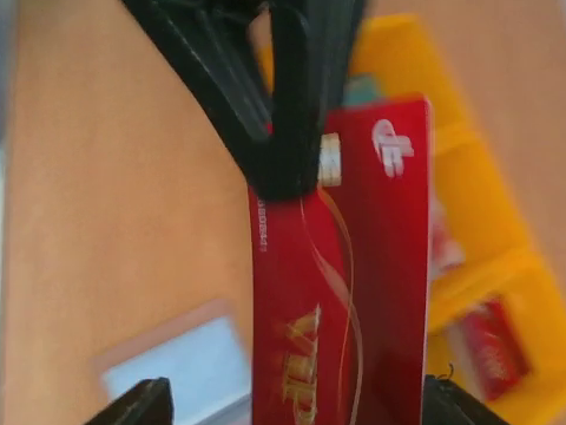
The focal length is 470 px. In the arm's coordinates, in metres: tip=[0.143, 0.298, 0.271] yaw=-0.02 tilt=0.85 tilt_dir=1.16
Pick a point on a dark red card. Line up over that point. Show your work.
Dark red card: pixel (343, 313)
Where the gripper would land: (147, 394)
Gap right in the image ≈ 0.014 m
Gap up in the image ≈ 0.020 m
Image right, in the arm's axes = (cos(yaw), sin(yaw)) = (cos(-0.02), sin(-0.02)) = (1.000, -0.020)
Image up, in the arm's axes = (-sin(yaw), cos(yaw)) = (0.020, 1.000)
Move = gap right × image right + gap up × image up = 0.014 × (1.000, -0.020) + 0.020 × (0.020, 1.000) = (0.014, 0.020) m
New position = tip + move = (0.143, 0.298) + (0.014, 0.020) = (0.157, 0.318) m
Length of the move = √(0.014² + 0.020²) = 0.024 m
Lined up to begin with (within 0.02 m)? 0.024 ≥ 0.02, so no
